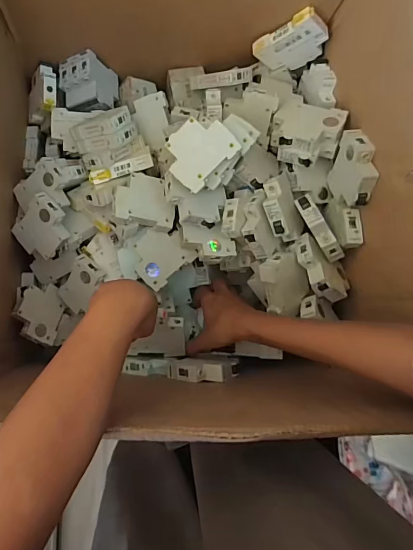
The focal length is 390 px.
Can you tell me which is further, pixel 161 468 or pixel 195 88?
pixel 195 88

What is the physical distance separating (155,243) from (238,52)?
30.7cm

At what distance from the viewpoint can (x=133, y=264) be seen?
484 mm

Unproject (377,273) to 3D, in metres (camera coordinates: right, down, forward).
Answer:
(0.169, -0.008, 0.449)

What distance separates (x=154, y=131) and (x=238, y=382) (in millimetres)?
336

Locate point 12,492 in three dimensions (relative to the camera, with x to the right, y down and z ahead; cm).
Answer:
(-10.6, 11.3, 20.3)

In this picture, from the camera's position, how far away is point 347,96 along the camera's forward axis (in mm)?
490

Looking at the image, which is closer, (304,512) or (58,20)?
(304,512)

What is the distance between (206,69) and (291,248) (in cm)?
30.7

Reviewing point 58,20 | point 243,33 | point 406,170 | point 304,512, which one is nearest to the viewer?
point 304,512

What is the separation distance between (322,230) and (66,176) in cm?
31.4

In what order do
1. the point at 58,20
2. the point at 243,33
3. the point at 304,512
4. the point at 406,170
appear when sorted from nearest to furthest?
1. the point at 304,512
2. the point at 406,170
3. the point at 58,20
4. the point at 243,33

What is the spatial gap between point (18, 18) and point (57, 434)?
1.581 feet

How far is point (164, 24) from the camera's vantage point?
1.611 feet

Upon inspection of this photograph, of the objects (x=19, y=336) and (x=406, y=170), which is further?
(x=19, y=336)

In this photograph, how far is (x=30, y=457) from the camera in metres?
0.213

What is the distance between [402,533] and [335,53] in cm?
49.4

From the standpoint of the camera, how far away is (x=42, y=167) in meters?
0.449

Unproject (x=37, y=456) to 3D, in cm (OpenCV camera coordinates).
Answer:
(-9.7, 9.9, 21.4)

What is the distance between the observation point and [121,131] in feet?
1.508

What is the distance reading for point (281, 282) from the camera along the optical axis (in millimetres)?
468

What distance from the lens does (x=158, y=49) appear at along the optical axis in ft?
1.760

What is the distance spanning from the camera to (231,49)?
0.537m
